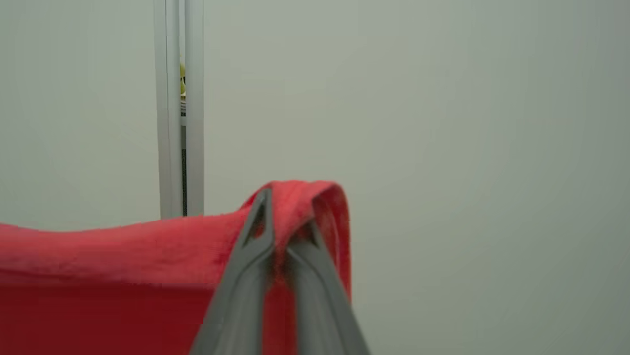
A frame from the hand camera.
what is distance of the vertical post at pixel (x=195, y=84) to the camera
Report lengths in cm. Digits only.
51.8
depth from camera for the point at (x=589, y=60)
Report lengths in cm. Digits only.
56.8
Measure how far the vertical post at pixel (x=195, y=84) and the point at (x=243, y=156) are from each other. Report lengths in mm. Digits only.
145
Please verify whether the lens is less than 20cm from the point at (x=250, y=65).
Nope.
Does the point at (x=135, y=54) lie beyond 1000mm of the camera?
Nope.
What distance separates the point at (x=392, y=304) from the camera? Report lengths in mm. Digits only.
612
